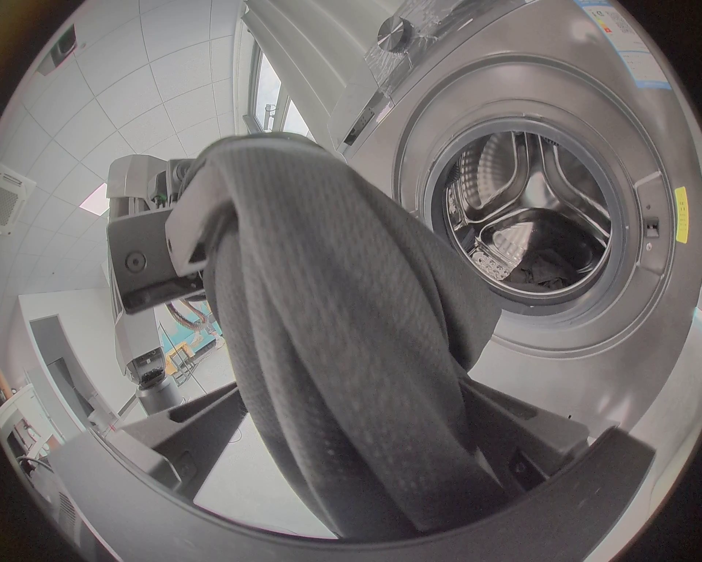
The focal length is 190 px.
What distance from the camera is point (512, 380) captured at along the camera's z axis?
319 millimetres

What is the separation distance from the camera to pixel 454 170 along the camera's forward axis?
26.9cm

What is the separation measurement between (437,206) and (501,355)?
1.107ft

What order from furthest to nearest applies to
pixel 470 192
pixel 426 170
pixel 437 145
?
pixel 470 192 > pixel 426 170 > pixel 437 145

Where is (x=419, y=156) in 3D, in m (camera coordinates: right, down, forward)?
(0.112, -0.206, 0.270)

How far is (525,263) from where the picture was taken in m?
0.424

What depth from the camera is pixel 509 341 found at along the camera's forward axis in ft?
0.988

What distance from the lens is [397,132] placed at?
265 millimetres

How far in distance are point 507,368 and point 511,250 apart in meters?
0.363

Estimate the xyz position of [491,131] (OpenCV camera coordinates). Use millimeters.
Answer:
(168, -179, 159)

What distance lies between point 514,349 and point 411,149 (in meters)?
0.419

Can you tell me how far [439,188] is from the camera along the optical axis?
0.290 meters

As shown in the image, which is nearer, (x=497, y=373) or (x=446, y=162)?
(x=446, y=162)

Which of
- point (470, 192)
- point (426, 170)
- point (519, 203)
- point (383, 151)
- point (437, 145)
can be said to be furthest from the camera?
point (470, 192)

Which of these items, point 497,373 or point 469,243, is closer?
point 497,373

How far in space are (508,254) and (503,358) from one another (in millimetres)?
343

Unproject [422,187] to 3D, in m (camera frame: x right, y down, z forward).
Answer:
(0.124, -0.162, 0.299)

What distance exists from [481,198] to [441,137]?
0.360 m

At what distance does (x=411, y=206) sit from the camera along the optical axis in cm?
35.4

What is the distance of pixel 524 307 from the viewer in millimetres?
274

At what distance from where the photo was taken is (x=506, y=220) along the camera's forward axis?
0.438m

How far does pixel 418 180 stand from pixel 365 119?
15.6 cm
